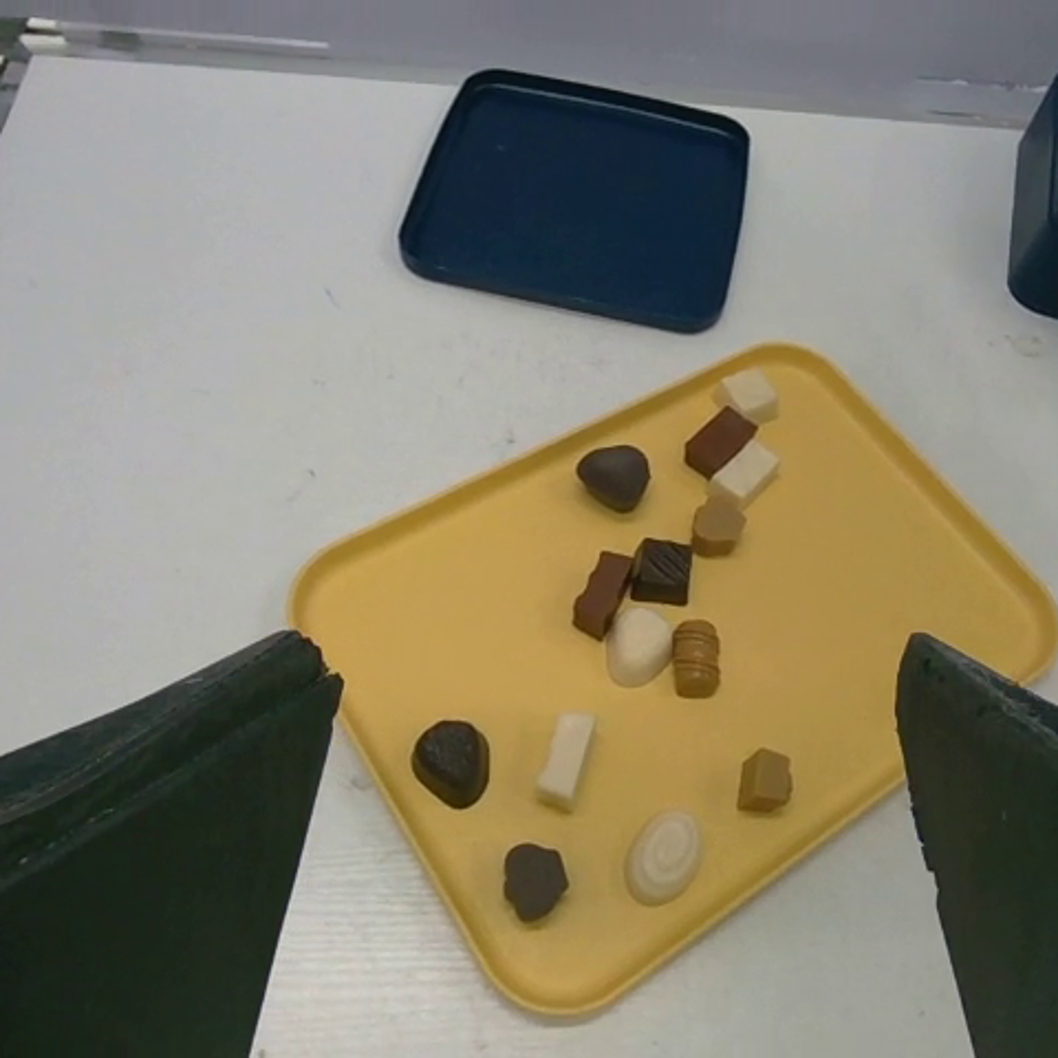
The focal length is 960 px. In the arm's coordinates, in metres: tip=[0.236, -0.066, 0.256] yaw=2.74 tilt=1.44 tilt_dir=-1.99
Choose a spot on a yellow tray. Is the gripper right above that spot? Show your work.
Yellow tray: pixel (430, 600)
Going straight down, the gripper lands at: (533, 927)
Offset right in the picture ≈ -0.054 m
Offset up in the picture ≈ 0.136 m
Picture right, in the arm's axes = (cos(yaw), sin(yaw)) = (cos(2.74), sin(2.74)) = (-0.920, 0.391)
Picture up, in the arm's axes = (-sin(yaw), cos(yaw)) = (-0.391, -0.920)
Move = offset right · picture right + offset up · picture up = -0.054 · (-0.920, 0.391) + 0.136 · (-0.391, -0.920) = (-0.003, -0.146) m
Target = tip + move = (0.236, -0.066) + (-0.003, -0.146) = (0.233, -0.212) m
Length of the move = √((-0.003)² + (-0.146)²) = 0.146 m
Lined up (within 0.02 m)? 0.146 ≥ 0.02, so no
